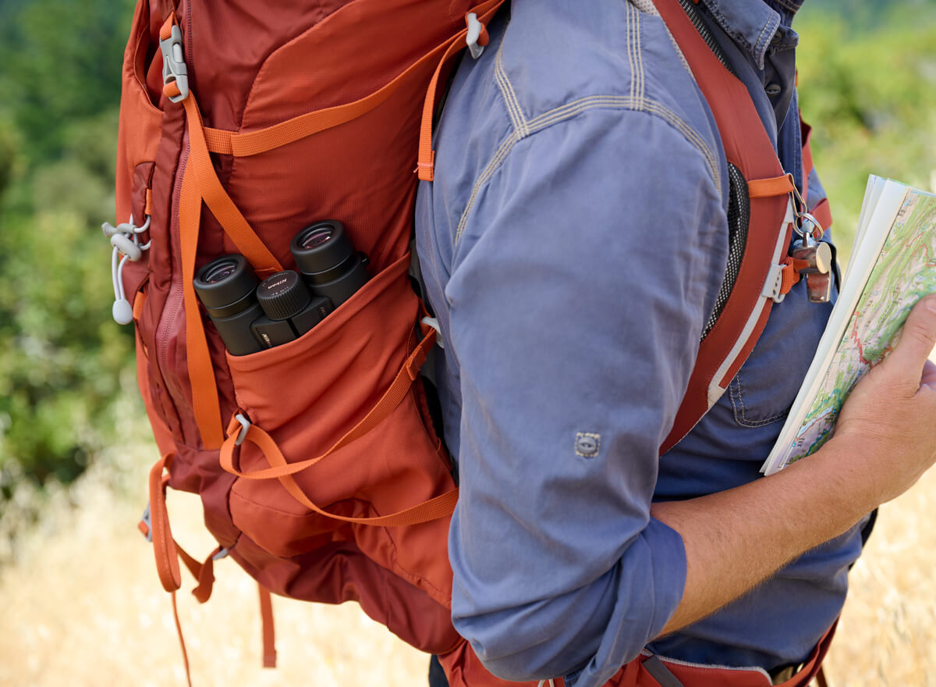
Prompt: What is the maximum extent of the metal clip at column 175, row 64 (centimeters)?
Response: 5

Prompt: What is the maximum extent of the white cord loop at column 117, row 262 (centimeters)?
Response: 8

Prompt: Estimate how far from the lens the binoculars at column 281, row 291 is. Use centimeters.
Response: 69

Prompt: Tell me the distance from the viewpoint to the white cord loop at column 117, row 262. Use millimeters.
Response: 789

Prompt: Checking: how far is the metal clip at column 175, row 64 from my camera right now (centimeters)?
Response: 66

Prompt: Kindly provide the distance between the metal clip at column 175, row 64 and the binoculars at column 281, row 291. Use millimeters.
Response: 166

